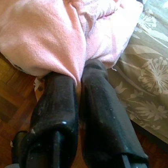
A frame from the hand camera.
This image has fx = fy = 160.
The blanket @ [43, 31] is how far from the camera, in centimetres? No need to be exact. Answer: 7 centimetres.
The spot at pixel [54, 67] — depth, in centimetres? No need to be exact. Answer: 7 centimetres.
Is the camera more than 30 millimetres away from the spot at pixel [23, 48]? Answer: Yes.
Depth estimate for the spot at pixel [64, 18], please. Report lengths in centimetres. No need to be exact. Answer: 8 centimetres.
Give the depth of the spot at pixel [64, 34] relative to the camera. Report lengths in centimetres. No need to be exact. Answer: 7 centimetres.
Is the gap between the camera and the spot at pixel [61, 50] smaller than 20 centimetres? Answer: Yes.
